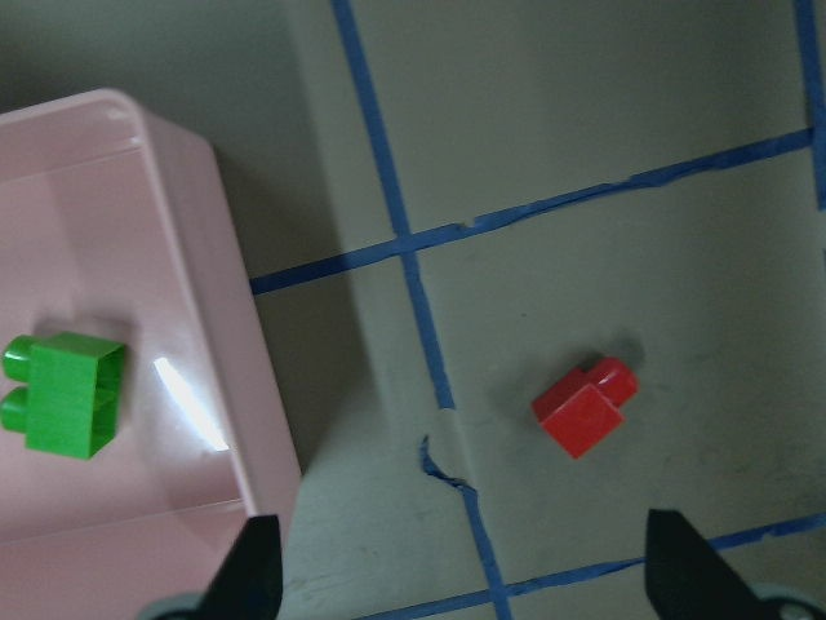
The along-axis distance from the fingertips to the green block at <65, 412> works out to 17.5 cm.
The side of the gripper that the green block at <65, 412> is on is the left.
